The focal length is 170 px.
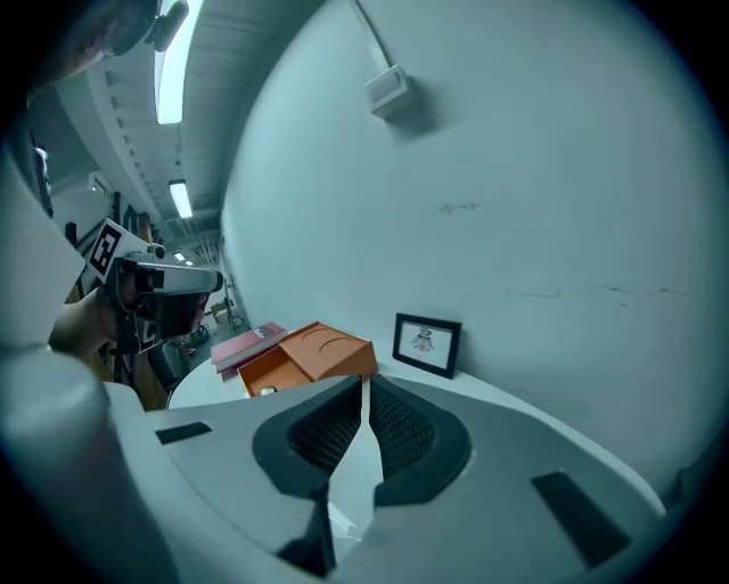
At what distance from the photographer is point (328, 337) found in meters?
0.44

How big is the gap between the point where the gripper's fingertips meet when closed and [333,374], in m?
0.22

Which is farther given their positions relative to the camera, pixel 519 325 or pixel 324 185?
pixel 324 185

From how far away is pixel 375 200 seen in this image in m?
0.36

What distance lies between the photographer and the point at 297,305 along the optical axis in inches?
33.21

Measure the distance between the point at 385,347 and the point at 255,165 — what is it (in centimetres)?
121.2

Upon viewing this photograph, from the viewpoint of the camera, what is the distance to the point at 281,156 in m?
0.58

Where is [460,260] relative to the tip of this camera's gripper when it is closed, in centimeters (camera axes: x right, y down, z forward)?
(17.9, -10.8, 17.7)

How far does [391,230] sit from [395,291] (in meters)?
0.14

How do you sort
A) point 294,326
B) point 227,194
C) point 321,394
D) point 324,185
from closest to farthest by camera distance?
1. point 321,394
2. point 324,185
3. point 294,326
4. point 227,194

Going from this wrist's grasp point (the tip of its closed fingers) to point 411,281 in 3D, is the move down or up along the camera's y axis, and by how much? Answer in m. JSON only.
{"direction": "up", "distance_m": 0.075}

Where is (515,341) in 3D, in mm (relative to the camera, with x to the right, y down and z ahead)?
(272, 90, 246)

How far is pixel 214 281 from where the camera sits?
16.2cm

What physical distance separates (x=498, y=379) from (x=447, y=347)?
0.14 meters

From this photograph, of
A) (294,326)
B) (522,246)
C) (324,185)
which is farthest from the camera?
(294,326)

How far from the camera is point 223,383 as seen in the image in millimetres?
390

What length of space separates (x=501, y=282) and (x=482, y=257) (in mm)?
54

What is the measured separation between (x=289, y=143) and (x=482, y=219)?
72.1cm

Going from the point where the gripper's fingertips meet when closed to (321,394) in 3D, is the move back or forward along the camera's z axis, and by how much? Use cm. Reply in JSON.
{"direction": "back", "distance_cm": 2.9}

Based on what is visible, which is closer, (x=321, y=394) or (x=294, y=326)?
(x=321, y=394)

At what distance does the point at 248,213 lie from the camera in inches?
42.88

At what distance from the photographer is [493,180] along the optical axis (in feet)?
0.67

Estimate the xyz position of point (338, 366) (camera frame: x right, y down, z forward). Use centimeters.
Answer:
(-4.9, 14.1, 30.6)

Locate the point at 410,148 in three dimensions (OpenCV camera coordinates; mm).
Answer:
(88, -275, 271)

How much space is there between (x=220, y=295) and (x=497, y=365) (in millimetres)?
5453

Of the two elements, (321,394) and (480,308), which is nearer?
(321,394)

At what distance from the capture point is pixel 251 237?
116.9cm
